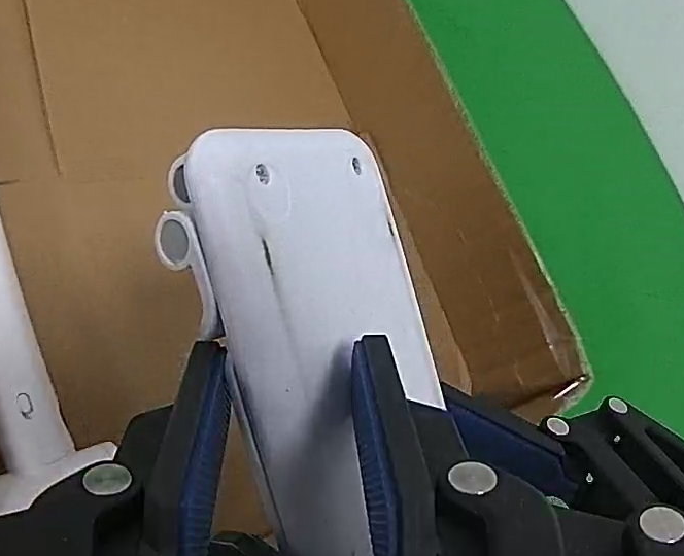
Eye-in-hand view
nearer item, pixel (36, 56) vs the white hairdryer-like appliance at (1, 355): the white hairdryer-like appliance at (1, 355)
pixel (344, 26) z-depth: 35 centimetres
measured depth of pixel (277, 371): 12 centimetres
